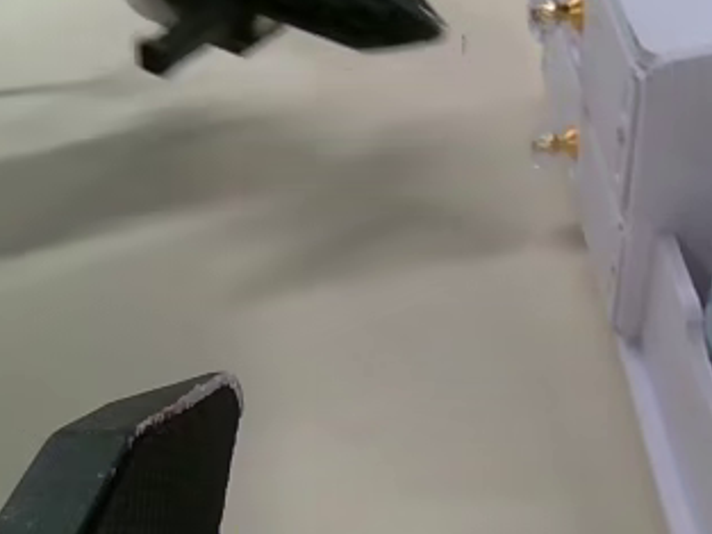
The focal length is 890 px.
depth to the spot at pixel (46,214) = 16.1 in.
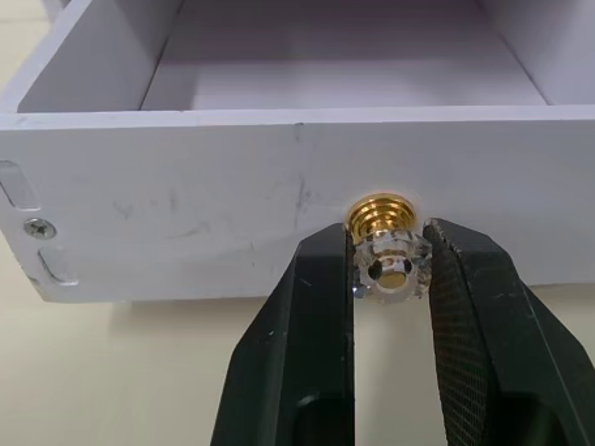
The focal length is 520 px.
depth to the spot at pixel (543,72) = 5.9 in.
